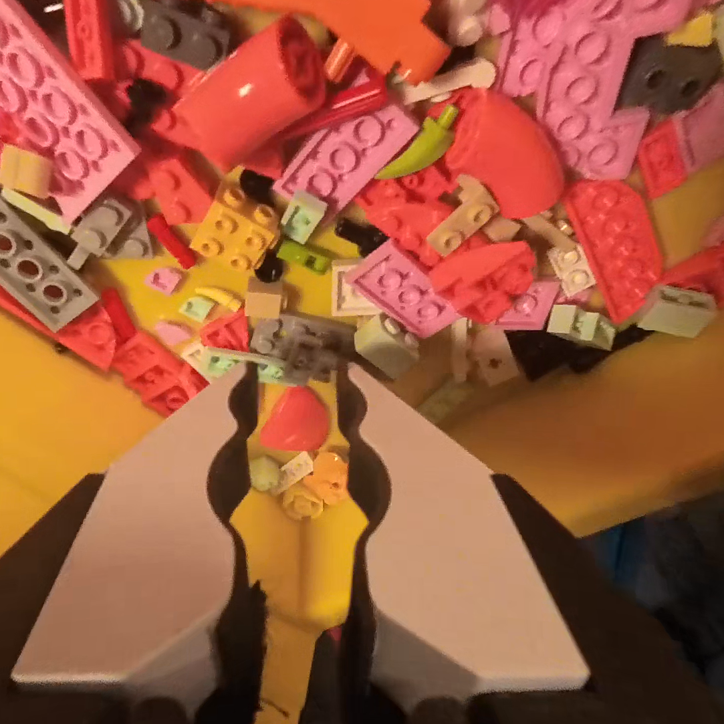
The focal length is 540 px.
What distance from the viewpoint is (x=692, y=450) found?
0.148 metres

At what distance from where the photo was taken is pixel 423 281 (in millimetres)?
148

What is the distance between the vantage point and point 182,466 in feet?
0.302

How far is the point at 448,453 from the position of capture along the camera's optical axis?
0.101m

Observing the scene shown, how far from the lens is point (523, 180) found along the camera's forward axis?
128 millimetres

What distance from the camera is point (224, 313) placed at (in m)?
0.158

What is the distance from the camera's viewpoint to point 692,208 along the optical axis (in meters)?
0.153

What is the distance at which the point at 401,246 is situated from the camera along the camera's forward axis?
0.139 meters

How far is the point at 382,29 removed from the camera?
10.4 centimetres

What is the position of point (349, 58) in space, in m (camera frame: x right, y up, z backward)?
(-0.004, 0.057, -0.112)
